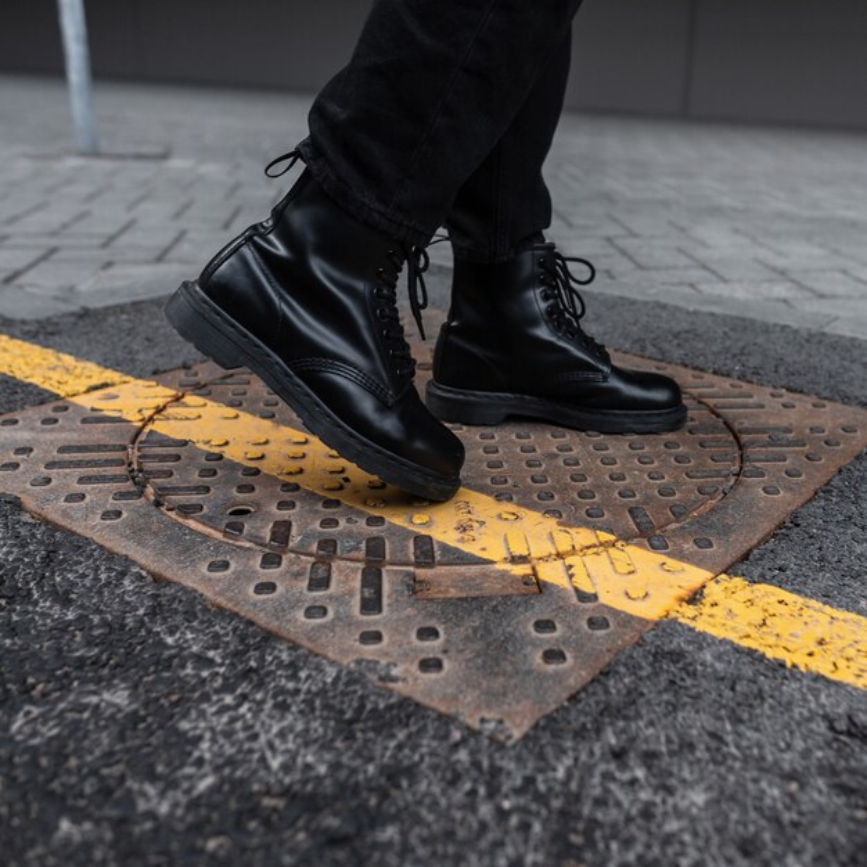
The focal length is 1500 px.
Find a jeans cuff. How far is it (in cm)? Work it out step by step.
Location: (360, 202)
Edges: (298, 148), (425, 245)
Apparent size = √((425 - 298)² + (245 - 148)²) = 160 px
Actual size ≈ 13.3 cm
Distance from the camera = focal length × actual size / apparent size = 1500 × 13.3 / 160 = 124.7 cm
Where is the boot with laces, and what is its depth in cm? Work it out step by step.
Location: (324, 334)
Edges: (247, 229), (449, 495)
Apparent size = √((449 - 247)² + (495 - 229)²) = 334 px
Actual size ≈ 28.4 cm
Distance from the camera = focal length × actual size / apparent size = 1500 × 28.4 / 334 = 127.5 cm
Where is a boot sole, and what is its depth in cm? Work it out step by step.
Location: (294, 392)
Edges: (169, 298), (441, 500)
Apparent size = √((441 - 169)² + (500 - 298)²) = 339 px
Actual size ≈ 28.8 cm
Distance from the camera = focal length × actual size / apparent size = 1500 × 28.8 / 339 = 127.4 cm
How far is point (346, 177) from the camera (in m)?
1.235
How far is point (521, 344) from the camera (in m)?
1.454
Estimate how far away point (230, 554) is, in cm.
119.2
